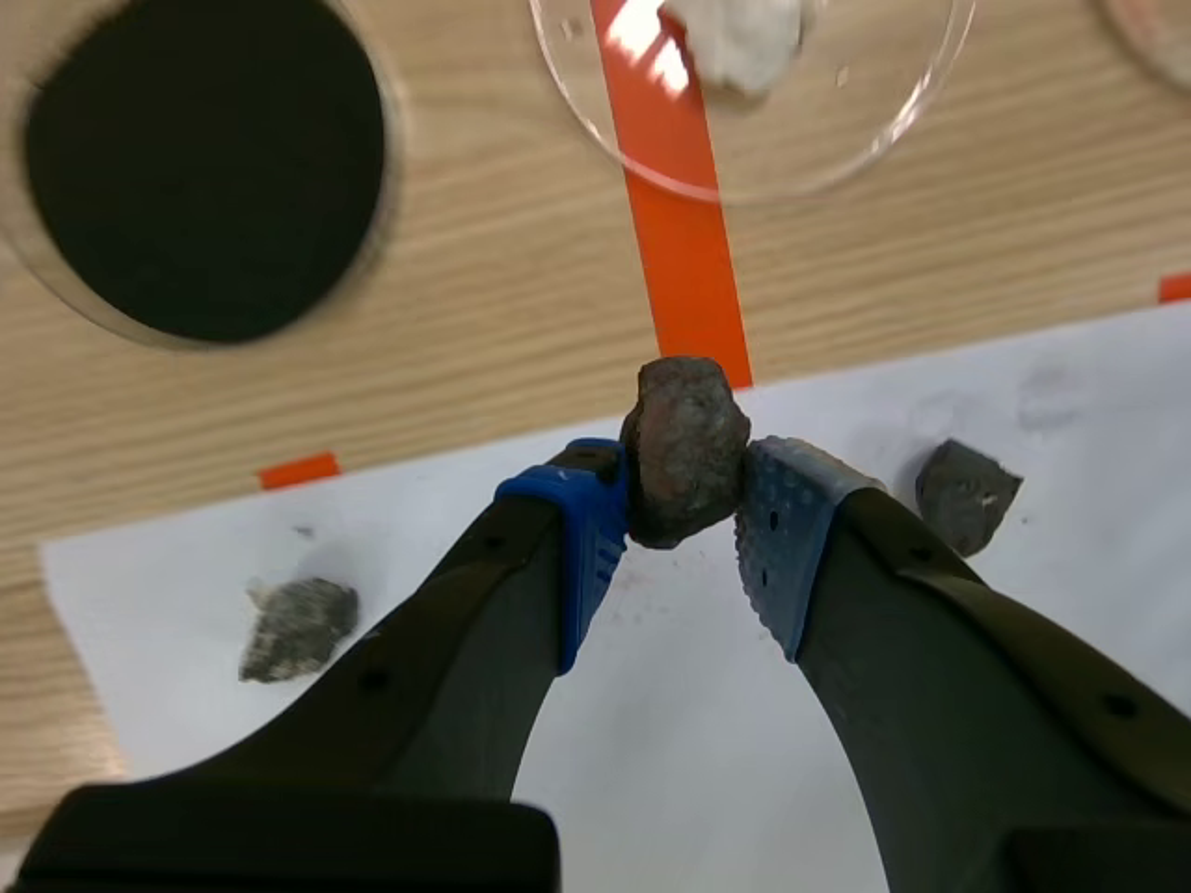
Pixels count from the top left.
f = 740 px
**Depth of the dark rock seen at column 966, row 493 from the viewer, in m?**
Approximately 0.162 m.

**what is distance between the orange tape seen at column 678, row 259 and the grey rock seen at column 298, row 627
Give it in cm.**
Approximately 12.1 cm.

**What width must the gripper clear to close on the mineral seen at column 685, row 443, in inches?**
Approximately 0.9 in.

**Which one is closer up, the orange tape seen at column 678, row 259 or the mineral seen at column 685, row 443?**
The mineral.

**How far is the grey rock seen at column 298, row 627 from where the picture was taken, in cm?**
Approximately 16.7 cm.

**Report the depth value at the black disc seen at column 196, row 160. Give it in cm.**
Approximately 16.0 cm.

